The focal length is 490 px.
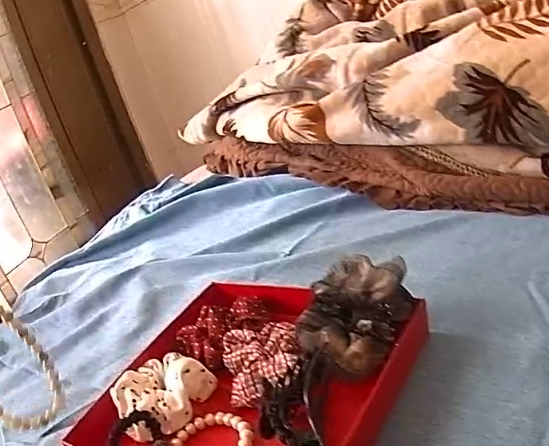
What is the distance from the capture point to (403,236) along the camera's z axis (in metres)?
0.564

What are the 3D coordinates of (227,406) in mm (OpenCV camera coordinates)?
(-41, 149, 383)

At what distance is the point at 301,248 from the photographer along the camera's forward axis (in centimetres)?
61.5

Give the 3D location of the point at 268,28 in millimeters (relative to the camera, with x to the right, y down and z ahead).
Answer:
(-25, -460, 1086)

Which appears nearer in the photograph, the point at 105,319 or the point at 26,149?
the point at 105,319

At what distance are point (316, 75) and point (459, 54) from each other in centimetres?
24.3

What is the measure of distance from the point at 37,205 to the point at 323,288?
101.4 centimetres

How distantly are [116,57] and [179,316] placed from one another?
1.084 m

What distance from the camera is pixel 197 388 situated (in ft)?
1.277

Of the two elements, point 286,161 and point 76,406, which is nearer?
point 76,406

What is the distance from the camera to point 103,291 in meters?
0.657

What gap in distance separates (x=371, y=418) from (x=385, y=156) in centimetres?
43.2

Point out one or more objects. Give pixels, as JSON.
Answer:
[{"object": "white bead necklace", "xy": [19, 372]}]

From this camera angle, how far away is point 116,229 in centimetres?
90.1

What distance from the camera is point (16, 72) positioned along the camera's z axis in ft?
3.646

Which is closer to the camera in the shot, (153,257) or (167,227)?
(153,257)

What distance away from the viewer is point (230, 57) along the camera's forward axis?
1.187m

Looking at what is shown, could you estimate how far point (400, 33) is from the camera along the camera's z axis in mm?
706
